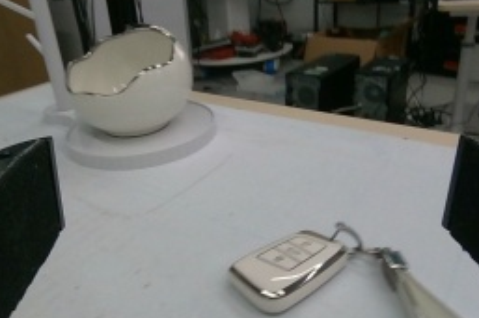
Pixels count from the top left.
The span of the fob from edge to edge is 3.5 cm.
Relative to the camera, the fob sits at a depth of 22.6 cm.
